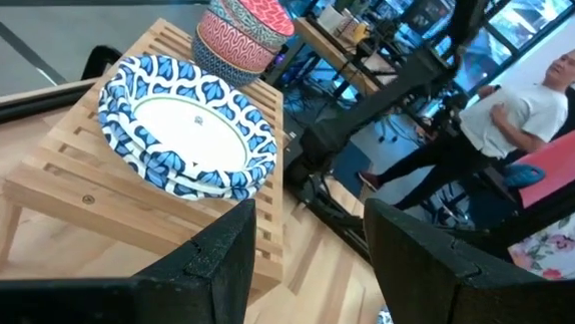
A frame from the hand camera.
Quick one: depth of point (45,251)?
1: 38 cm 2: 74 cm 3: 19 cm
1: 38 cm
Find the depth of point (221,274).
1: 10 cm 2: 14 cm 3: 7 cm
3: 7 cm
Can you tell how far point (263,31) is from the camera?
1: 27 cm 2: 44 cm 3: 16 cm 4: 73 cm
2: 44 cm
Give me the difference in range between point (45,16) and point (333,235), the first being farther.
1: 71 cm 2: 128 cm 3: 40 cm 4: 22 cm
2: 128 cm
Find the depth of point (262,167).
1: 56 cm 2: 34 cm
2: 34 cm
